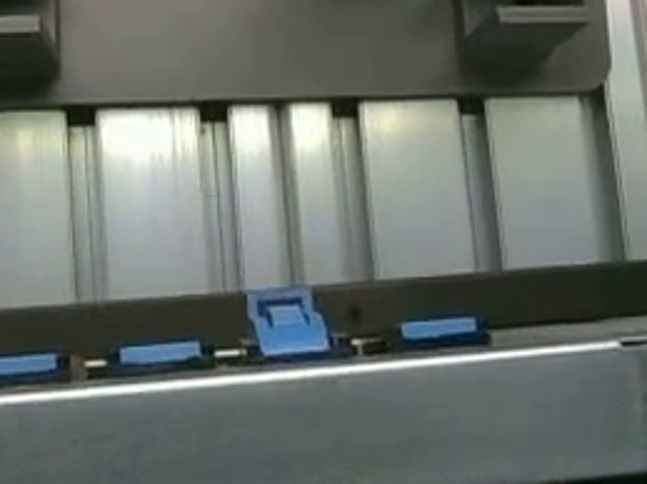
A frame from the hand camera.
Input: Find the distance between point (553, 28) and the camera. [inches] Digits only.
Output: 10.9
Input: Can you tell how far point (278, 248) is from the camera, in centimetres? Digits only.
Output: 29.6
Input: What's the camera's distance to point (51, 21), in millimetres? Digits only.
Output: 281
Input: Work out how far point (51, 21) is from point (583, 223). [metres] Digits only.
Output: 0.173
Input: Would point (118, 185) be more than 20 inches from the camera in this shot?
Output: No.
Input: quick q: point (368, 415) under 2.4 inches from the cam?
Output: No.
